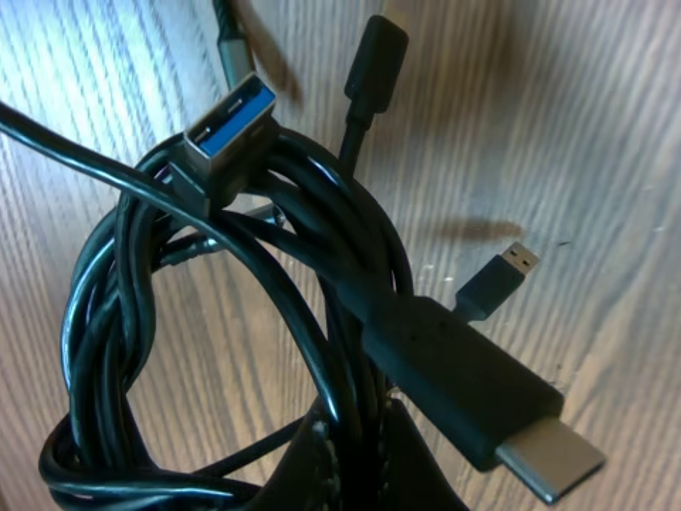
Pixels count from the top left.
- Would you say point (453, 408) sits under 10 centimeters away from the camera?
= yep
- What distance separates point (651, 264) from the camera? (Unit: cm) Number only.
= 18.8
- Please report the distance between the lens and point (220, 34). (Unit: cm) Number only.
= 17.2
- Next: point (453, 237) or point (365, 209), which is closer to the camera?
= point (365, 209)
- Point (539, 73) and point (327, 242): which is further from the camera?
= point (539, 73)
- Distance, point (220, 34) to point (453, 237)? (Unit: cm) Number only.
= 12.1
